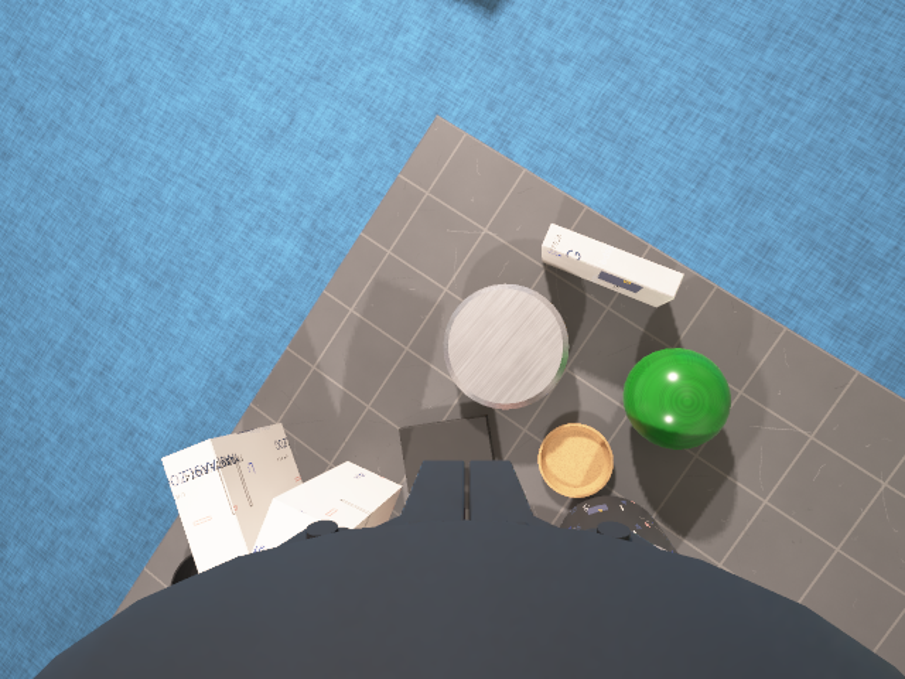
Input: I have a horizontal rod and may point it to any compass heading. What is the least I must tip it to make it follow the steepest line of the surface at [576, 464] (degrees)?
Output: Approximately 0°.
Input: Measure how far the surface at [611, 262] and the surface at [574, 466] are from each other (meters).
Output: Approximately 0.147 meters.
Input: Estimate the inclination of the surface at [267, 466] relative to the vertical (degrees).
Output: Approximately 0°.
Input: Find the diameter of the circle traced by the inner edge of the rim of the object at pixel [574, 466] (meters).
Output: Approximately 0.048 meters.
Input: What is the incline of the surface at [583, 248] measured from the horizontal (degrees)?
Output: Approximately 0°.
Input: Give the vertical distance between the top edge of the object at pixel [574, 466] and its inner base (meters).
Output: Approximately 0.006 meters.
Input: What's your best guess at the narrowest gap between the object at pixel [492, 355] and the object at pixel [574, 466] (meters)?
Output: Approximately 0.024 meters.
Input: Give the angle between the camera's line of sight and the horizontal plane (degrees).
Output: Approximately 81°.
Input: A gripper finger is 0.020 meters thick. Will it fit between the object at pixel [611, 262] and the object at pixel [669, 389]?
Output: Yes.
